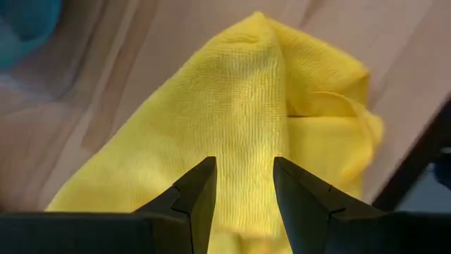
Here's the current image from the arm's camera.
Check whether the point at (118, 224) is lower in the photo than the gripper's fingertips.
yes
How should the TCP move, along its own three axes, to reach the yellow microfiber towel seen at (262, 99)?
right: 1.1 cm; up: 2.4 cm; forward: 4.1 cm
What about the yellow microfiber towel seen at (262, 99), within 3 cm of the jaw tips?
no
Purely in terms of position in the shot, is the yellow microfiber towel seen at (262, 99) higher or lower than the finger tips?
higher
